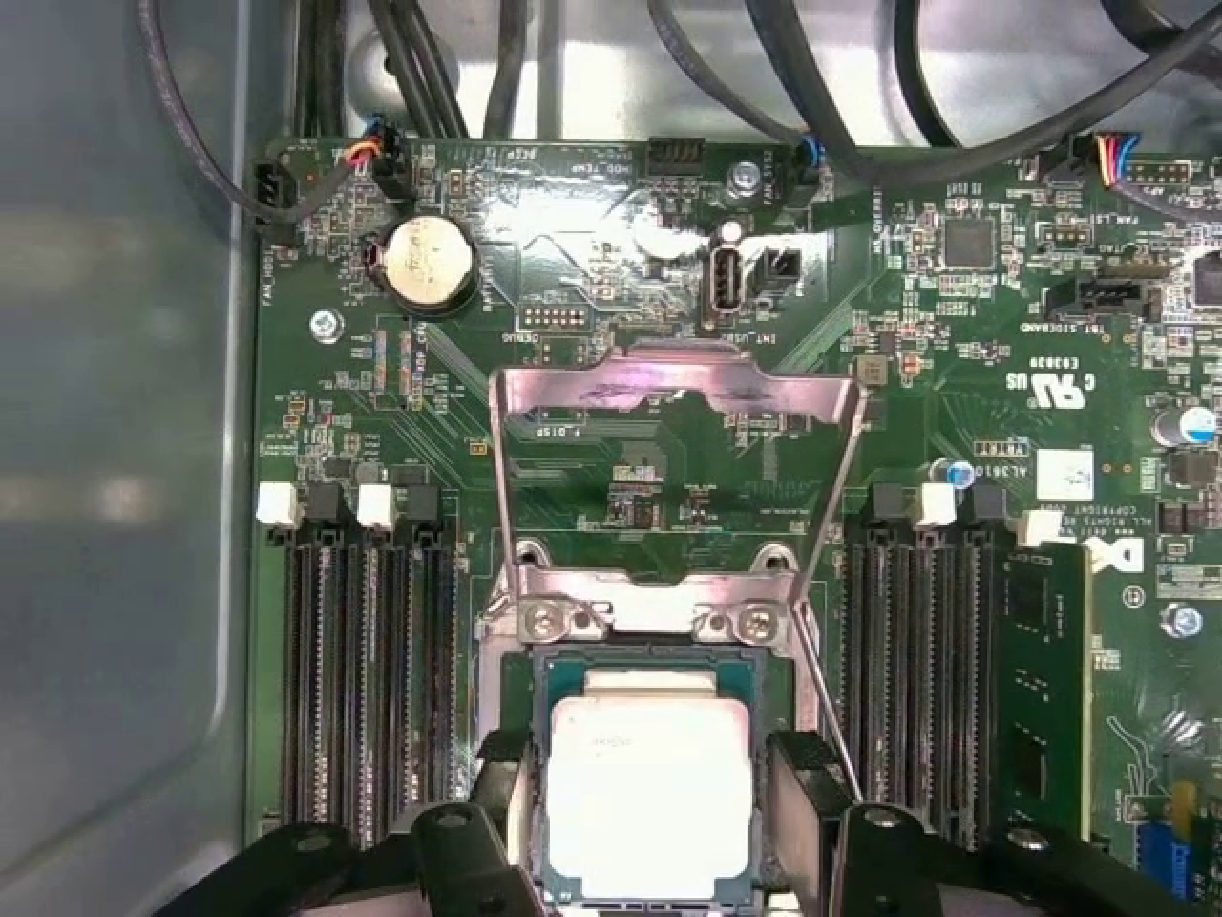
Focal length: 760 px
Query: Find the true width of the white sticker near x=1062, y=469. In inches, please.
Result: Best guess: 0.5 in.
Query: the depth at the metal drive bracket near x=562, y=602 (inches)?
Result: About 6.6 in.
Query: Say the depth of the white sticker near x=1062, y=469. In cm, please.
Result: The depth is 17.4 cm.
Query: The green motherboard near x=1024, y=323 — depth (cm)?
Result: It's 17.5 cm away.
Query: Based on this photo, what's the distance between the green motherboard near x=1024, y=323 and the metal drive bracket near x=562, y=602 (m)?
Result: About 0.125 m apart.
